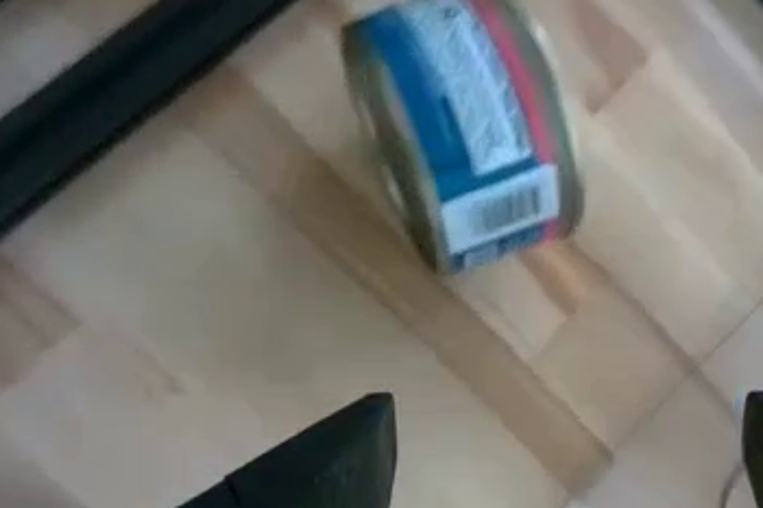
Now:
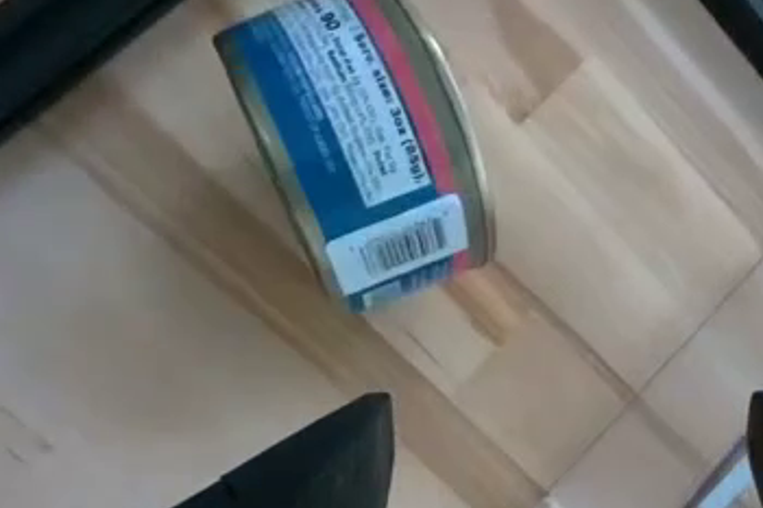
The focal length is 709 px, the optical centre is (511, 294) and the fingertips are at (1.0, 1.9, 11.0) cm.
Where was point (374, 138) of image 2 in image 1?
[486, 113]
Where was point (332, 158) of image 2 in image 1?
[450, 130]
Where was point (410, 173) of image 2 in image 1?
[515, 145]
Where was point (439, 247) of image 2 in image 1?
[534, 213]
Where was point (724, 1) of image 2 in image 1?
out of view
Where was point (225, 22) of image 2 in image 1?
[342, 17]
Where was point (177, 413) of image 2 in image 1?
[285, 365]
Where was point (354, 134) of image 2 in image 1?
[469, 109]
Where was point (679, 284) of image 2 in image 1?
[737, 266]
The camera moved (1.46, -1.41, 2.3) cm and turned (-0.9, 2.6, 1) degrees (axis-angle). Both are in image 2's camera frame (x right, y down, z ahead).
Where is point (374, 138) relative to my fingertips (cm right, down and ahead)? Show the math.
Same point in image 1: (486, 113)
Lens distortion: small
Corrected for the turn = (486, 113) rotated by (0.9, -2.6, -1) degrees = (450, 101)
Shift in x = 450 - 374 = 76 px
Pixels from centre = 450 - 511 = -61 px
Depth = (focal length · move right - pixels from centre · move ahead) / shift = (709 · 1.46 - (-61) · 2.3) / 76 = (1035.14 - (-140.3)) / 76 = 1175.44 / 76 = 15.5 cm
Right of the camera = (x - centre x) · depth / focal length = (374 - 511) · 15.5 / 709 = -3.0 cm
Down from the camera = (y - centre y) · depth / focal length = (138 - 294) · 15.5 / 709 = -3.4 cm
Offset = (right, down, depth) - fingertips = (-3.0, -3.4, 15.5) - (1.0, 1.9, 11.0) = (-4.0, -5.3, 4.5) cm
Is that point where the fingertips would close? no
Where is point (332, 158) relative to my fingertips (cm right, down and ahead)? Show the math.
Same point in image 1: (450, 130)
Lens distortion: small
Corrected for the turn = (450, 130) rotated by (0.9, -2.6, -1) degrees = (414, 119)
Shift in x = 414 - 332 = 82 px
Pixels from centre = 414 - 511 = -97 px
Depth = (focal length · move right - pixels from centre · move ahead) / shift = (709 · 1.46 - (-97) · 2.3) / 82 = (1035.14 - (-223.1)) / 82 = 1258.24 / 82 = 15.3 cm
Right of the camera = (x - centre x) · depth / focal length = (332 - 511) · 15.3 / 709 = -3.9 cm
Down from the camera = (y - centre y) · depth / focal length = (158 - 294) · 15.3 / 709 = -2.9 cm
Offset = (right, down, depth) - fingertips = (-3.9, -2.9, 15.3) - (1.0, 1.9, 11.0) = (-4.9, -4.8, 4.3) cm
Is that point where the fingertips would close? no
